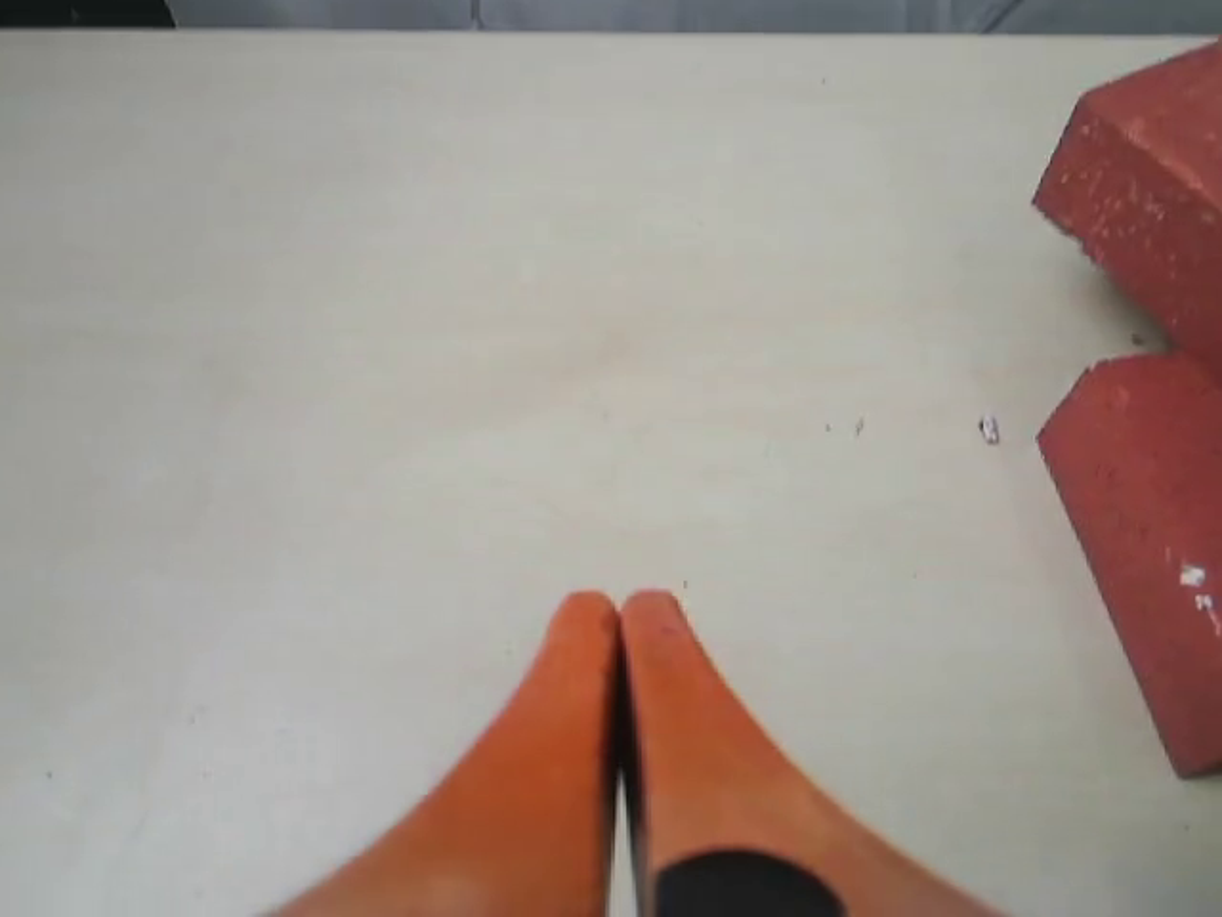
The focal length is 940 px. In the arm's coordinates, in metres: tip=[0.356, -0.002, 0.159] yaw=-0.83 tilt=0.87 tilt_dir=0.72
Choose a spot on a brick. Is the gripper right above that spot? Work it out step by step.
Brick: pixel (1131, 444)
Spot straight below the gripper: (598, 822)
Error right in the image ≈ 0.156 m
Error up in the image ≈ 0.100 m
Image right, in the arm's axes = (cos(yaw), sin(yaw)) = (cos(-0.83), sin(-0.83)) = (0.675, -0.738)
Image up, in the arm's axes = (-sin(yaw), cos(yaw)) = (0.738, 0.675)
Move = error right × image right + error up × image up = 0.156 × (0.675, -0.738) + 0.100 × (0.738, 0.675) = (0.179, -0.048) m
Target = tip + move = (0.356, -0.002) + (0.179, -0.048) = (0.535, -0.050) m
Length of the move = √(0.179² + (-0.048)²) = 0.185 m
Lined up (within 0.02 m)? 0.185 ≥ 0.02, so no
